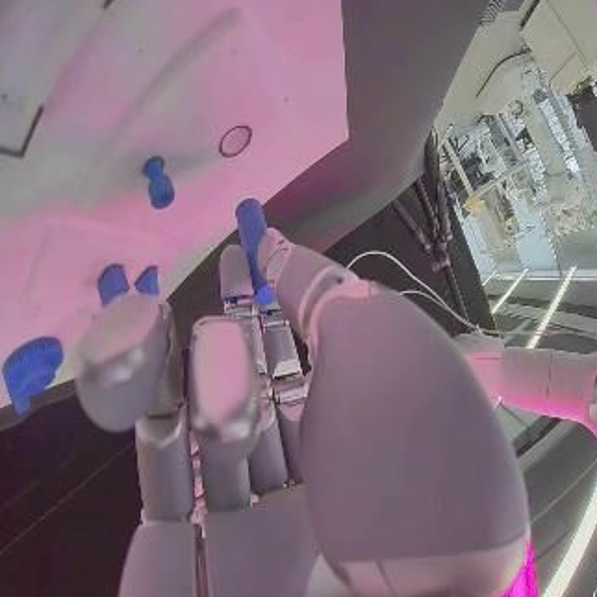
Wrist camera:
Q: What's the camera's distance to the spot at pixel column 471, row 264? Use a full sentence.
A: The camera is separated from the spot at pixel column 471, row 264 by 1.187 m.
Q: What's the camera's distance to the spot at pixel column 436, row 238? Use a full sentence.
A: The camera is separated from the spot at pixel column 436, row 238 by 0.611 m.
Q: What's the camera's distance to the spot at pixel column 538, row 362? Use a full sentence.
A: The camera is separated from the spot at pixel column 538, row 362 by 0.283 m.
Q: What's the camera's distance to the spot at pixel column 151, row 188? Use a full sentence.
A: The camera is separated from the spot at pixel column 151, row 188 by 0.116 m.
